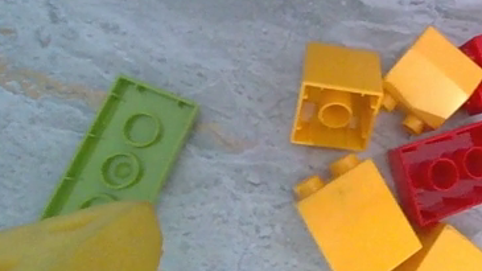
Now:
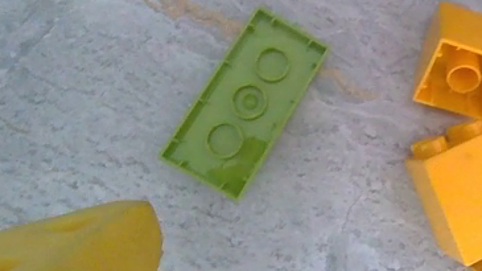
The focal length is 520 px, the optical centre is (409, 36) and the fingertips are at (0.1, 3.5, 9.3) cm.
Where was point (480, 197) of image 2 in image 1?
[356, 230]
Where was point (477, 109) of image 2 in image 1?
[356, 140]
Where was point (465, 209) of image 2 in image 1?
[343, 243]
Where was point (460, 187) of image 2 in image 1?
[335, 222]
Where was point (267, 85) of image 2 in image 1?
[139, 150]
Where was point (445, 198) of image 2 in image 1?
[322, 236]
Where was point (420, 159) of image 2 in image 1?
[297, 200]
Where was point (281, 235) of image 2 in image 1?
out of view
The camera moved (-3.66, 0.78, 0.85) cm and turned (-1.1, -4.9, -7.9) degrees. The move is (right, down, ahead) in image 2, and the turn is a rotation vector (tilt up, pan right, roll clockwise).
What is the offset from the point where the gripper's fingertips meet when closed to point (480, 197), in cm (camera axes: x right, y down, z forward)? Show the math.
Same point in image 1: (356, 230)
Lens distortion: small
With the camera's turn undone = (356, 230) rotated by (1.1, 4.9, 7.9) degrees = (376, 211)
Parallax in x = 376 - 480 = -104 px
Pixels from centre = 376 - 409 = -33 px
Depth = (focal length * move right - pixels from centre * move ahead) / parallax = (520 * (-3.66) - (-33) * 0.85) / (-104) = (-1903.2 - (-28.05)) / (-104) = -1875.15 / (-104) = 18.0 cm
Right of the camera = (x - centre x) * depth / focal length = (480 - 409) * 18.0 / 520 = 2.5 cm
Down from the camera = (y - centre y) * depth / focal length = (197 - 36) * 18.0 / 520 = 5.6 cm
From the fingertips = (right, down, depth) - fingertips = (2.5, 5.6, 18.0) - (0.1, 3.5, 9.3) = (2.4, 2.1, 8.7) cm
If I closed now, would that point be between the fingertips? no
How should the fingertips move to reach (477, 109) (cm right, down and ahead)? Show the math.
Same point in image 1: (356, 140)
Lens distortion: small
With the camera's turn undone = (356, 140) rotated by (1.1, 4.9, 7.9) degrees = (388, 124)
Parallax in x = 388 - 477 = -89 px
Pixels from centre = 388 - 409 = -21 px
Depth = (focal length * move right - pixels from centre * move ahead) / parallax = (520 * (-3.66) - (-21) * 0.85) / (-89) = (-1903.2 - (-17.85)) / (-89) = -1885.35 / (-89) = 21.2 cm
Right of the camera = (x - centre x) * depth / focal length = (477 - 409) * 21.2 / 520 = 2.8 cm
Down from the camera = (y - centre y) * depth / focal length = (109 - 36) * 21.2 / 520 = 3.0 cm
From the fingertips = (right, down, depth) - fingertips = (2.8, 3.0, 21.2) - (0.1, 3.5, 9.3) = (2.7, -0.5, 11.9) cm
If I closed now, would that point be between the fingertips? no
